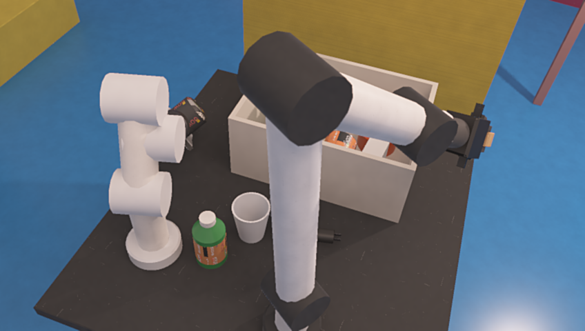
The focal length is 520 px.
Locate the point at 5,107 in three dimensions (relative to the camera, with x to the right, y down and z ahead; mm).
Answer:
(-1380, -280, 2475)

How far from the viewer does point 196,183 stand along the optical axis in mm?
1183

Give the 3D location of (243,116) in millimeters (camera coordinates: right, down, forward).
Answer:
(-108, -108, 1150)

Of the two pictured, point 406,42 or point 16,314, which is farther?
point 16,314

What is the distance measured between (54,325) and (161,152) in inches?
47.15

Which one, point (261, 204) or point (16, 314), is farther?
point (16, 314)

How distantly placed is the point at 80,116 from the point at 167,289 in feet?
5.631

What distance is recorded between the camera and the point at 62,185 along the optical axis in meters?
2.162

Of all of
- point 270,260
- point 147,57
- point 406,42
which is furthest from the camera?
point 147,57

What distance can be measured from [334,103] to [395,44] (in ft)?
3.436

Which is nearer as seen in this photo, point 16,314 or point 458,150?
point 458,150

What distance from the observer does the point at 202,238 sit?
0.965m

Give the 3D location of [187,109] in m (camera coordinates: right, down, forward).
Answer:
(-0.237, -0.125, 1.161)

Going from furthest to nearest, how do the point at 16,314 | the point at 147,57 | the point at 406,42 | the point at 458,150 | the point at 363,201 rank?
the point at 147,57 → the point at 16,314 → the point at 406,42 → the point at 363,201 → the point at 458,150

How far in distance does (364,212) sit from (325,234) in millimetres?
125

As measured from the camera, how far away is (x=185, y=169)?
120.9 cm

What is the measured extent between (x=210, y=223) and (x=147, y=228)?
118 mm

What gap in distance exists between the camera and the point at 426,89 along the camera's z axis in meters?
1.216

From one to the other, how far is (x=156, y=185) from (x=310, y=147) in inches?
16.93

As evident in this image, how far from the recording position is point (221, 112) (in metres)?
1.354

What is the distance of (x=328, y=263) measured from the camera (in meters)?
1.053

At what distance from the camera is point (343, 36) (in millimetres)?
1516

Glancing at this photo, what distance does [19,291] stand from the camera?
5.988 ft
